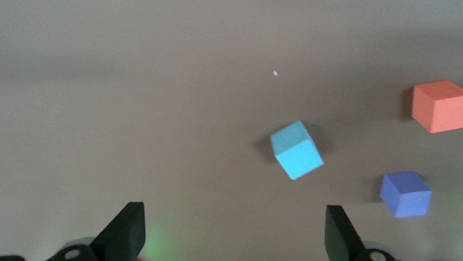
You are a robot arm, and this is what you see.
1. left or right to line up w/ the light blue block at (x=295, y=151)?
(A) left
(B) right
B
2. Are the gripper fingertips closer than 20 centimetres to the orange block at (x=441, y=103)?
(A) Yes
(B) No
B
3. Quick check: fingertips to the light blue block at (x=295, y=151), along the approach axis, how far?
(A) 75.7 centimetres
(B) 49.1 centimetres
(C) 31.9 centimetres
C
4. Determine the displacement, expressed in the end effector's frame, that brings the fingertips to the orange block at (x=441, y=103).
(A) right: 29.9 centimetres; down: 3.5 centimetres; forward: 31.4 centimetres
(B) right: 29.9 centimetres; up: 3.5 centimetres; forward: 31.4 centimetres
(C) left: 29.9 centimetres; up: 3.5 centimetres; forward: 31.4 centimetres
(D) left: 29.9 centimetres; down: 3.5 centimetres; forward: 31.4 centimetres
B
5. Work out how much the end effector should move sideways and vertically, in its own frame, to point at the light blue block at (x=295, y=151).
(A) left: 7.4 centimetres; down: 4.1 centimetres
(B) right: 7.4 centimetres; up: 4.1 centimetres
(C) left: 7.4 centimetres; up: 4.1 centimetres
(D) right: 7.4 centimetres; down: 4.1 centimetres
D
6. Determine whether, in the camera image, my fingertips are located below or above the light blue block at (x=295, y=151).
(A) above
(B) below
B
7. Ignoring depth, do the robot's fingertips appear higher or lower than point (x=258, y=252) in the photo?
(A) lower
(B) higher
B
